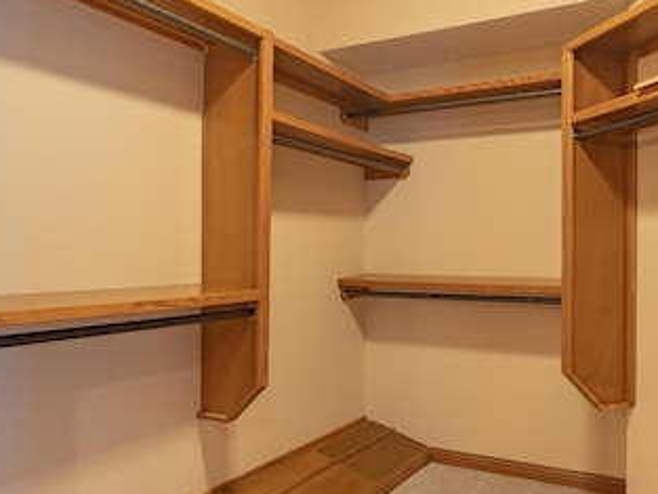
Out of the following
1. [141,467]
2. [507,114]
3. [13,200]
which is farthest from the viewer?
[507,114]

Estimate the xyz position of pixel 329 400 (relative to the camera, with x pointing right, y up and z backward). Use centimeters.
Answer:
(1, -79, -282)

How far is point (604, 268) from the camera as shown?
2044 mm

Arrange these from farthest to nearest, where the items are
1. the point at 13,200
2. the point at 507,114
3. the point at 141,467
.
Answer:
the point at 507,114
the point at 141,467
the point at 13,200

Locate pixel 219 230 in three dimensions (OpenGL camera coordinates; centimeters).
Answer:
(-39, 6, -206)

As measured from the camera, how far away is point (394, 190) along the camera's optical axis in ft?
9.84

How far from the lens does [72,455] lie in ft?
5.68

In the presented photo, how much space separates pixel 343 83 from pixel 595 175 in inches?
45.2

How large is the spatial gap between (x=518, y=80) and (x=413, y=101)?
20.5 inches

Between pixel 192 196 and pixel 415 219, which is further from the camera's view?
pixel 415 219

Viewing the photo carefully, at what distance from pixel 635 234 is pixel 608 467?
1.13m

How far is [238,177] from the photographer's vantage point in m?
2.01

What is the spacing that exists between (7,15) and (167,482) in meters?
1.56

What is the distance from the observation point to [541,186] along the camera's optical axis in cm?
259

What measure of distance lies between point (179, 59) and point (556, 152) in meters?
1.70

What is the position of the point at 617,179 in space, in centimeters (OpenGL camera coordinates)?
(114, 26, -207)

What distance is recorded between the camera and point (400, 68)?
303cm

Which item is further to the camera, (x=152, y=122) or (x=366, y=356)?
(x=366, y=356)

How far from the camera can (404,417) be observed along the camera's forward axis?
296 cm

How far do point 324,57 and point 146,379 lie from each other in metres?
1.83

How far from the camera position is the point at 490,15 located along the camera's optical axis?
238 centimetres

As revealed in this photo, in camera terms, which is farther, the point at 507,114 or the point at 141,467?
the point at 507,114

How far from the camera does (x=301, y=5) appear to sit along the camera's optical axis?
2749 mm
